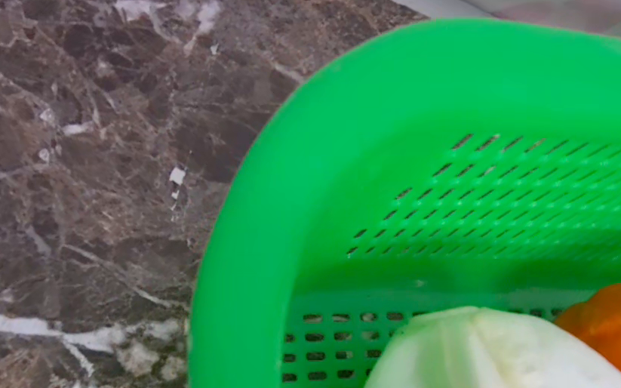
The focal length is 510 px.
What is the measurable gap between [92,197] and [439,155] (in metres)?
0.12

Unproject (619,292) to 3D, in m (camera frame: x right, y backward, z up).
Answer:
(0.111, -0.198, -0.035)

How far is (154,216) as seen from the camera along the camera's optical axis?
0.19 metres

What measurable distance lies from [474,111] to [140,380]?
5.25 inches

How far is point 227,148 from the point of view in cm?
21.4

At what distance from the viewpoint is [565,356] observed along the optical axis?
0.14 metres

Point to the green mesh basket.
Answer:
[556, 77]

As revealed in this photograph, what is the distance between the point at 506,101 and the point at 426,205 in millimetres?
43

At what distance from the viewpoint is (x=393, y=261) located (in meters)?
0.19

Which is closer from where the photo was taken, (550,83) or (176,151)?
(550,83)

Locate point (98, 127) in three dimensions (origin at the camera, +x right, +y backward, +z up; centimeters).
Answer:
(-8.3, -19.5, 2.4)

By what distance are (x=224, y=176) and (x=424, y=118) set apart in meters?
0.11

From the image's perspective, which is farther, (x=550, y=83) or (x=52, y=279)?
(x=52, y=279)

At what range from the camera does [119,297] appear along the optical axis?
17.7 centimetres

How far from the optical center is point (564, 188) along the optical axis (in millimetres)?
167

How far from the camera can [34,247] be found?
6.74 inches

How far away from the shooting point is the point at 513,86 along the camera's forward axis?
0.426 ft

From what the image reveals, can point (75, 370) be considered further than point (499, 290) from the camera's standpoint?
No
